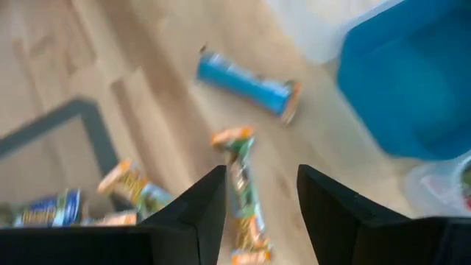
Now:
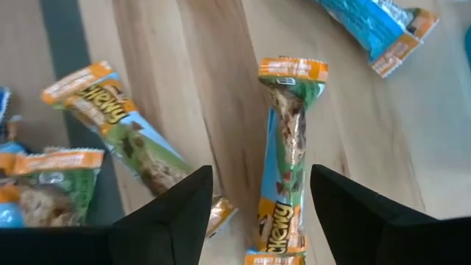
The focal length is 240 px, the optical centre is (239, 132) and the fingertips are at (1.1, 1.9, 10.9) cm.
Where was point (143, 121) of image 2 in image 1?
[154, 186]
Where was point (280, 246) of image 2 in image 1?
[248, 244]
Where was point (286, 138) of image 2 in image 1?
[233, 176]
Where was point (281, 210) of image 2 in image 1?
[240, 222]
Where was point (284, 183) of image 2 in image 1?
[239, 204]
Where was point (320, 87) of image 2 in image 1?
[250, 140]
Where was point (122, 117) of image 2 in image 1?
[142, 187]
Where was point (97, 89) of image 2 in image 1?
[126, 175]
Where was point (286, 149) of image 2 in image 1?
[235, 183]
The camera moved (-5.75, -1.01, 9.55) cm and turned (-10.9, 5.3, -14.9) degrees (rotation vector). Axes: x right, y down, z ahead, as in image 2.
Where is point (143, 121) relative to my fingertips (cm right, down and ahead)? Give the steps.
Same point in image 1: (154, 186)
Lens distortion: small
Without the rotation = (154, 186) rotated by (10.9, -5.3, 14.9) degrees = (124, 114)
Parallax in x = 124 - 143 = -19 px
Pixels from centre = 124 - 239 = -115 px
Depth = (focal length · move right - pixels from centre · move ahead) / parallax = (240 · (-5.75) - (-115) · 9.55) / (-19) = (-1380 - (-1098.25)) / (-19) = -281.75 / (-19) = 14.8 cm
Right of the camera = (x - centre x) · depth / focal length = (143 - 239) · 14.8 / 240 = -5.9 cm
Down from the camera = (y - centre y) · depth / focal length = (121 - 132) · 14.8 / 240 = -0.7 cm
From the fingertips = (right, down, depth) - fingertips = (-5.9, -0.7, 14.8) - (1.1, 1.9, 10.9) = (-7.0, -2.6, 3.9) cm
Between the fingers? no
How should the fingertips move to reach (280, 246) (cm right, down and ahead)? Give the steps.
Same point in image 1: (248, 244)
Lens distortion: small
Without the rotation = (248, 244) rotated by (10.9, -5.3, 14.9) degrees = (204, 189)
Parallax in x = 204 - 280 = -76 px
Pixels from centre = 204 - 239 = -35 px
Depth = (focal length · move right - pixels from centre · move ahead) / parallax = (240 · (-5.75) - (-35) · 9.55) / (-76) = (-1380 - (-334.25)) / (-76) = -1045.75 / (-76) = 13.8 cm
Right of the camera = (x - centre x) · depth / focal length = (280 - 239) · 13.8 / 240 = 2.4 cm
Down from the camera = (y - centre y) · depth / focal length = (246 - 132) · 13.8 / 240 = 6.6 cm
From the fingertips = (right, down, depth) - fingertips = (2.4, 6.6, 13.8) - (1.1, 1.9, 10.9) = (1.3, 4.7, 2.9) cm
Between the fingers? no
